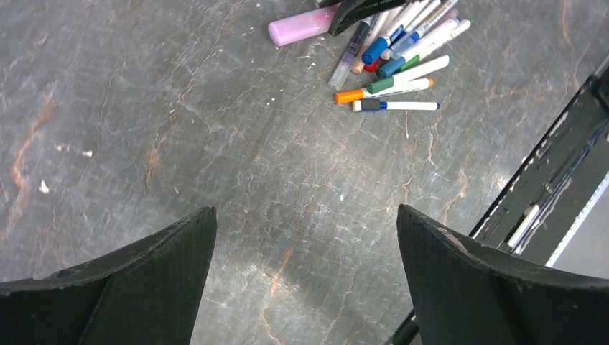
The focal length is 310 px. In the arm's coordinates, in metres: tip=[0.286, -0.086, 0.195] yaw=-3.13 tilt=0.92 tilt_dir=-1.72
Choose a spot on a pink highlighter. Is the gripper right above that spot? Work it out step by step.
Pink highlighter: at (301, 26)
Spot straight below the gripper: (271, 195)
Gap right in the image ~ 0.026 m
Gap up in the image ~ 0.164 m
Image right, in the arm's axes = (cos(yaw), sin(yaw)) = (cos(-3.13), sin(-3.13)) = (-1.000, -0.012)
Image up, in the arm's axes = (-sin(yaw), cos(yaw)) = (0.012, -1.000)
Move = gap right * image right + gap up * image up = 0.026 * (-1.000, -0.012) + 0.164 * (0.012, -1.000) = (-0.024, -0.164) m
Target = tip + move = (0.286, -0.086) + (-0.024, -0.164) = (0.262, -0.250) m
Distance to move = sqrt((-0.024)**2 + (-0.164)**2) = 0.166 m
Lined up (within 0.02 m)? 0.166 >= 0.02, so no
